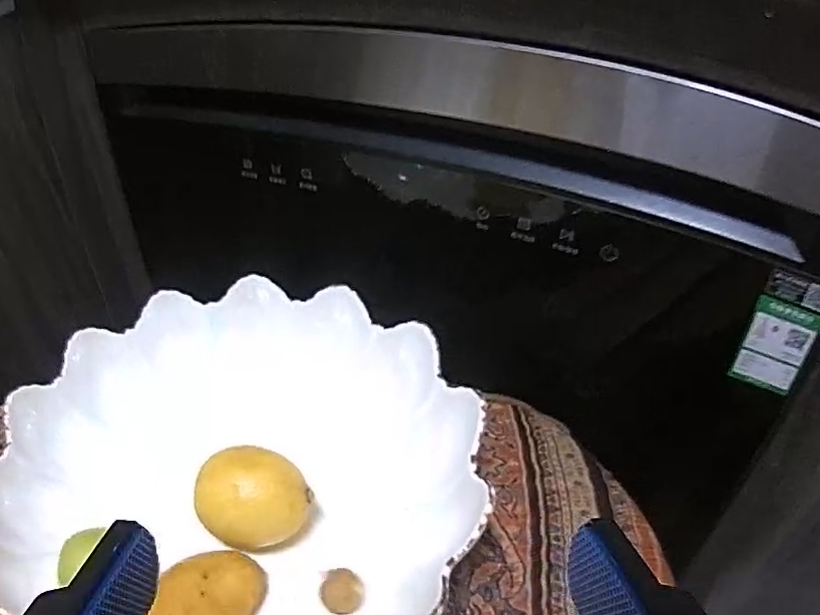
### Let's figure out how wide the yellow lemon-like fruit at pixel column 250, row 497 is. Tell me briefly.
Somewhere near 6.1 centimetres.

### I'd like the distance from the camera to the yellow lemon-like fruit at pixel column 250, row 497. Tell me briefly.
Approximately 30.7 centimetres.

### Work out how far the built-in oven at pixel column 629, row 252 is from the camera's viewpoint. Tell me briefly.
34.1 centimetres from the camera.

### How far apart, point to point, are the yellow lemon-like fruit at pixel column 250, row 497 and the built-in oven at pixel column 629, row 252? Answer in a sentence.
It comes to 25.6 centimetres.

